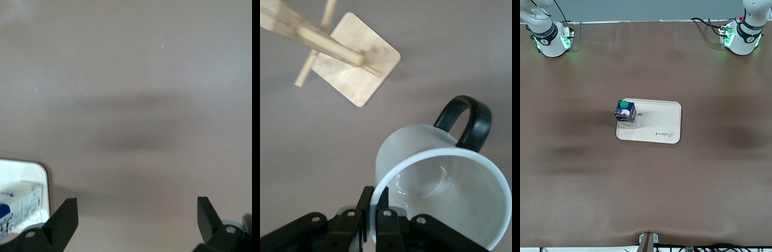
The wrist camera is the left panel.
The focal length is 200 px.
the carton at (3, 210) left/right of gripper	left
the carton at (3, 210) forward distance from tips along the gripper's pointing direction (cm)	24.9
